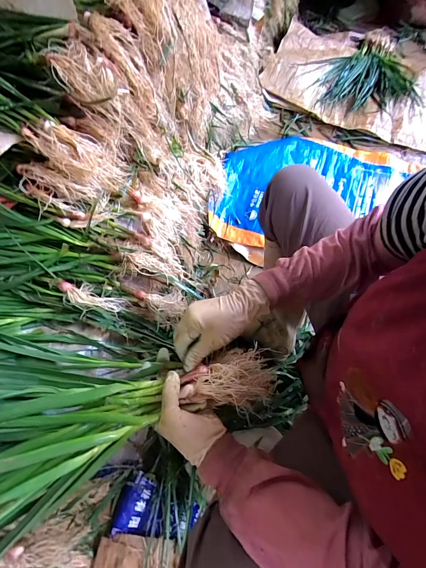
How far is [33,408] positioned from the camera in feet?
1.163

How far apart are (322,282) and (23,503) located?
1.398 ft

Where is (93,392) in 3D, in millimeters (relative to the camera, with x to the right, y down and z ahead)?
(-151, 136, 371)

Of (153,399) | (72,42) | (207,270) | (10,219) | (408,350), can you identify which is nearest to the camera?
(408,350)

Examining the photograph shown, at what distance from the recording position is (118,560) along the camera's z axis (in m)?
0.588

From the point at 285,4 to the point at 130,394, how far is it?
1516 millimetres

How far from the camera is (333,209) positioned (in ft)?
1.780

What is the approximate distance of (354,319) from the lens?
0.957 feet

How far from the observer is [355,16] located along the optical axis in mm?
1497

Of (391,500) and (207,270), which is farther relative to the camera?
(207,270)

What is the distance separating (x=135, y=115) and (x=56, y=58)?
0.442ft

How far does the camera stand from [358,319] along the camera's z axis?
0.287m

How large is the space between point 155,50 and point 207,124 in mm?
236

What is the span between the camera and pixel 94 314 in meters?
0.527

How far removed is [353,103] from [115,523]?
156.1 cm

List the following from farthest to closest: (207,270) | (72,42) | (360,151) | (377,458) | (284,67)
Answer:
(284,67) > (360,151) > (207,270) > (72,42) > (377,458)

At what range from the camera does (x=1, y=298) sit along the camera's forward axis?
50.9 cm

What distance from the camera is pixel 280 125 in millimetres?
1194

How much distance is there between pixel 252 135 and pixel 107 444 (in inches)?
45.07

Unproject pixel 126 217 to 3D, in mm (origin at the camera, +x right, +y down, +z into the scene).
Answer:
(-163, -125, 554)

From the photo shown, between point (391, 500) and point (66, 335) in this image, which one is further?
point (66, 335)

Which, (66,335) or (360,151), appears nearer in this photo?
(66,335)

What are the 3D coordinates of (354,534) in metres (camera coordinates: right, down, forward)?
(0.138, 0.245, 0.290)
